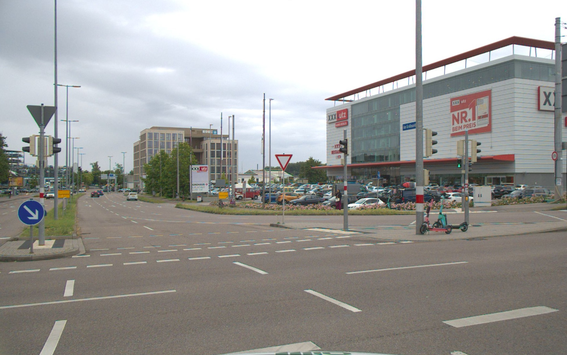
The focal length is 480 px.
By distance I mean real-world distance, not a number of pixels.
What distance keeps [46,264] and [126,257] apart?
5.85 feet

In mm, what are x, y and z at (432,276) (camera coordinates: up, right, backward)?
(-1601, 2375, -7846)

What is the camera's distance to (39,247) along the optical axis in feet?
47.9

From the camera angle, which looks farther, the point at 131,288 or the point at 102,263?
the point at 102,263

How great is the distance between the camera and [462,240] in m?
13.1

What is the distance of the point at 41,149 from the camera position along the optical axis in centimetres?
1479

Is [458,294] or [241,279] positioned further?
[241,279]

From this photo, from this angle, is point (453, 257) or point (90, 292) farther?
point (453, 257)

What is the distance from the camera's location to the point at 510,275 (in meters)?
7.82

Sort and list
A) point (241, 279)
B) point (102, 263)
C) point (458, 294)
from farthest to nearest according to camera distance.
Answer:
point (102, 263), point (241, 279), point (458, 294)

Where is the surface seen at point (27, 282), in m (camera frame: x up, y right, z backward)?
(-1.88, -4.78, -8.74)

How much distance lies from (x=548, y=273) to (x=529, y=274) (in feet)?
1.08

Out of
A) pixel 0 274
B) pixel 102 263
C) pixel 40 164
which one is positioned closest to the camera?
pixel 0 274

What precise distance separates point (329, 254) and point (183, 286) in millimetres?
4023

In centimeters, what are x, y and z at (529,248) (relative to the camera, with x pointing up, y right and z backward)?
(-161, 549, -1086)

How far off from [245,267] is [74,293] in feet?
10.4

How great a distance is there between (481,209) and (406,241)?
19.5 metres

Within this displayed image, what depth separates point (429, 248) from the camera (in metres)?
11.6

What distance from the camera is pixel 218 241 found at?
1505 centimetres

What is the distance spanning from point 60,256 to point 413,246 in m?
8.84

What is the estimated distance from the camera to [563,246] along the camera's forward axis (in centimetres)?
1096

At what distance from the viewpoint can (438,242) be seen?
41.5 feet

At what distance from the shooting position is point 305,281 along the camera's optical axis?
7.96 metres
